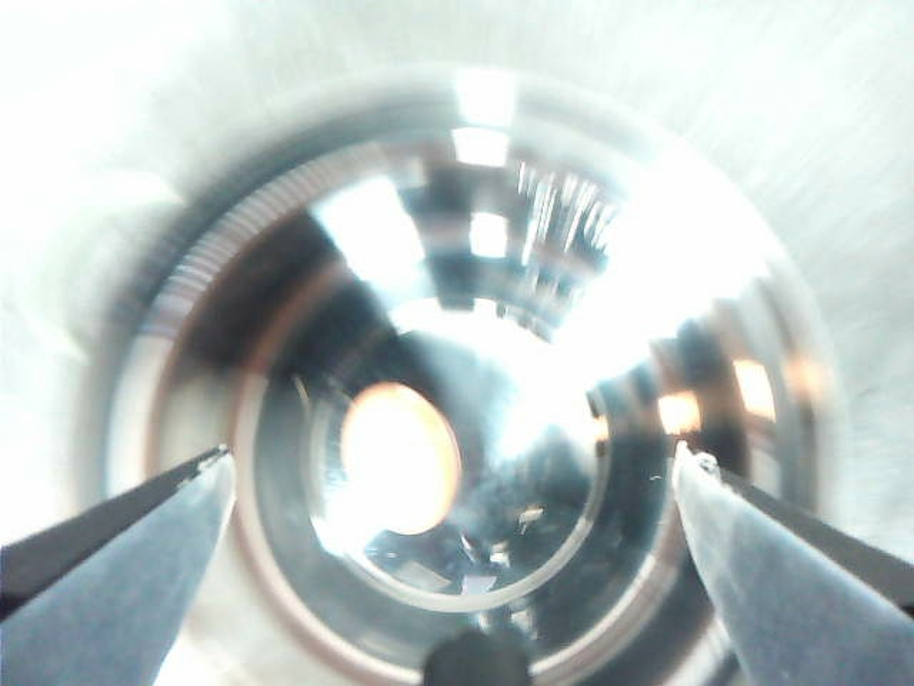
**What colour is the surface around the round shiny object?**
The surface is whitish.

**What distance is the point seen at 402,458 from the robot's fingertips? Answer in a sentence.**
The gap is 17.2 cm.

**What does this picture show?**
A close-up view between two gripper fingers of a shiny, round, reflective metal object on a pale surface, with some blur.

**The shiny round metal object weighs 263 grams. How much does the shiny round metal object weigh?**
It weighs 263 grams.

